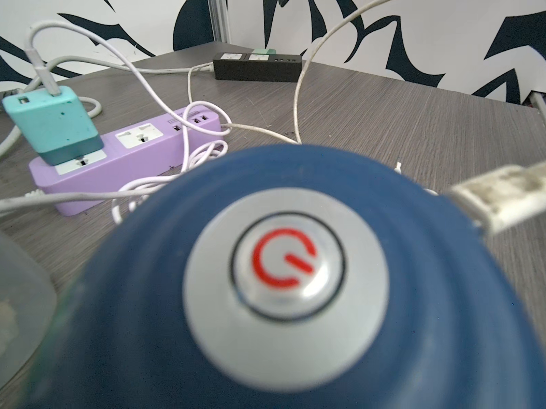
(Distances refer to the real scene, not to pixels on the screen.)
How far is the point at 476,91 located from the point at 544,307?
44.2 centimetres

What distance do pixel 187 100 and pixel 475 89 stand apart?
52.9 cm

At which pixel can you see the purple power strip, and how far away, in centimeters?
[137, 155], 21.3 centimeters

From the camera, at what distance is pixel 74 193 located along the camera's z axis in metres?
0.191

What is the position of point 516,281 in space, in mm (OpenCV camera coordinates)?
(171, 51, 150)

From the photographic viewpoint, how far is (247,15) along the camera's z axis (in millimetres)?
599

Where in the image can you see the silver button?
(285, 268)

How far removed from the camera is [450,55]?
0.403m

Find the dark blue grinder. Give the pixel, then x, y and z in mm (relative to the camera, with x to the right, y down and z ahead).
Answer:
(167,336), at (-31, 37, 72)

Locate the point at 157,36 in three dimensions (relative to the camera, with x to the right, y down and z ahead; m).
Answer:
(-0.272, -0.373, 0.547)

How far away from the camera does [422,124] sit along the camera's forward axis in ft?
1.002

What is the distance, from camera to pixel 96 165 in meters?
0.196

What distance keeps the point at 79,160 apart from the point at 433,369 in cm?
26.0

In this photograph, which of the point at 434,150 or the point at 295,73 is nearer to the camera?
the point at 434,150

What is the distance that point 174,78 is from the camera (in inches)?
16.63

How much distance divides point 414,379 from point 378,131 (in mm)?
286

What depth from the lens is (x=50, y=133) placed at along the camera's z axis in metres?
0.183

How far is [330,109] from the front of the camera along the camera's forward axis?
33.6cm

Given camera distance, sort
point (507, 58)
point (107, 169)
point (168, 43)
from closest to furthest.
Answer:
point (107, 169) < point (507, 58) < point (168, 43)

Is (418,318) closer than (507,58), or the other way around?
(418,318)
